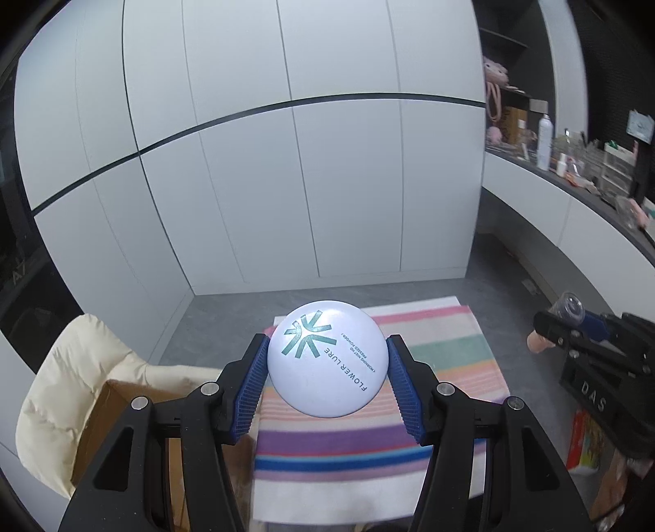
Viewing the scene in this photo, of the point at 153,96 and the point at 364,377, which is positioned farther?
the point at 153,96

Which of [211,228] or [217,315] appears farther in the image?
[217,315]

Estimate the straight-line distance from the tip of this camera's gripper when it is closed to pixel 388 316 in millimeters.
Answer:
570

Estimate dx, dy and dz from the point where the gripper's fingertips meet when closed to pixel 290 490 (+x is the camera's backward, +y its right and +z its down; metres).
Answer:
(-0.209, -0.065, 0.359)

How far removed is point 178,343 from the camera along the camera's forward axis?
125.9cm

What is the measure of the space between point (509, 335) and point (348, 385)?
1.332 meters

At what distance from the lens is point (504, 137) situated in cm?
107.7

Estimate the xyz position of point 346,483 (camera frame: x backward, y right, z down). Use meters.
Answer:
(-0.345, 0.038, 0.374)

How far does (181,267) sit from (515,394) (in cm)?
197.5

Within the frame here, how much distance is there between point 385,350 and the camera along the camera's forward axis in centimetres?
10.7

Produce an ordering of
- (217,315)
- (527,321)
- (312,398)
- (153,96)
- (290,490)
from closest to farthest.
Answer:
(312,398) → (290,490) → (153,96) → (527,321) → (217,315)

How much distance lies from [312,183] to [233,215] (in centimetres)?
45.1

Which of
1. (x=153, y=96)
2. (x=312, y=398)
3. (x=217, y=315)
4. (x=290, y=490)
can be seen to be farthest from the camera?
(x=217, y=315)

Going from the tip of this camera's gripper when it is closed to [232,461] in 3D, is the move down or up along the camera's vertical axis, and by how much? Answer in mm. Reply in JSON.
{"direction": "down", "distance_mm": 291}

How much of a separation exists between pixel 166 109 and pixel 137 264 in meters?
0.825

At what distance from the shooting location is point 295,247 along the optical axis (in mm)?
1341

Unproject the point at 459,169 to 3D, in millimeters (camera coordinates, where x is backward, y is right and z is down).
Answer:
(-1022, 649, -529)

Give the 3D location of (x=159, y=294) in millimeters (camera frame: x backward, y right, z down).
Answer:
(-1228, -967, 99)

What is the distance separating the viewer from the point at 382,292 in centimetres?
141.6

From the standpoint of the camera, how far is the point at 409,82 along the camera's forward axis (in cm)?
79.8

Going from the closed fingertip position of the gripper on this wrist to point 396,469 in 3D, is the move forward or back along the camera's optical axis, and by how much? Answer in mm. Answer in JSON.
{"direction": "forward", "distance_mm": 222}

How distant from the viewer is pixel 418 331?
611 millimetres

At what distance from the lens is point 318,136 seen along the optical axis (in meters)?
0.986

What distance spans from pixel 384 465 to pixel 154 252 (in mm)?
1458

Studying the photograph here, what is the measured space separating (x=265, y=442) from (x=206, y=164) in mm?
1198

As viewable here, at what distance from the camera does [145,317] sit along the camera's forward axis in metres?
1.094

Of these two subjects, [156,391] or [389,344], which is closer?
[389,344]
